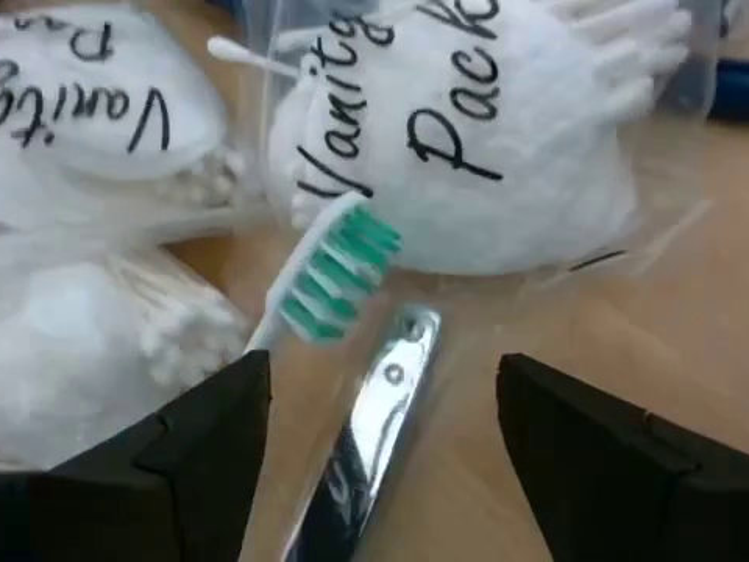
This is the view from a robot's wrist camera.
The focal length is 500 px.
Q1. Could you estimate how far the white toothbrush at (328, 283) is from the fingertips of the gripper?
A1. 24 millimeters

